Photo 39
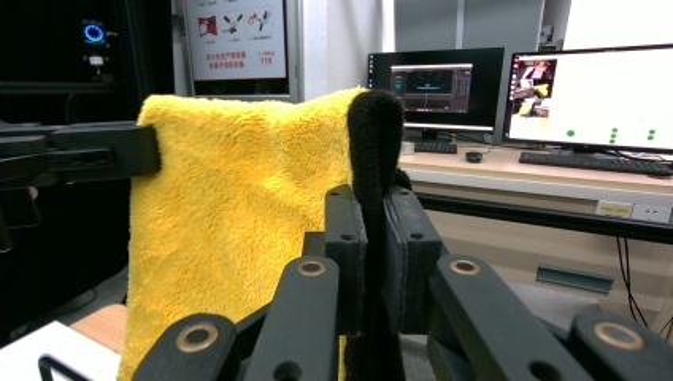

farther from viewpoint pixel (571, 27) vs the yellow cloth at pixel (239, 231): pixel (571, 27)
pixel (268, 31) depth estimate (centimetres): 140
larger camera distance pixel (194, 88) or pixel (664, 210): pixel (194, 88)
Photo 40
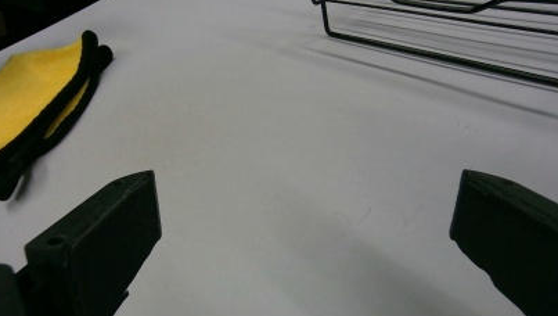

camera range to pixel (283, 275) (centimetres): 15
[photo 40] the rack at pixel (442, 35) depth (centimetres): 24
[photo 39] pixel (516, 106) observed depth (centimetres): 142
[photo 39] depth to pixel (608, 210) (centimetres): 106
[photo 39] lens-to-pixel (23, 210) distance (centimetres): 17
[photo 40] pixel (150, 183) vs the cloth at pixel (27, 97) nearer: pixel (150, 183)
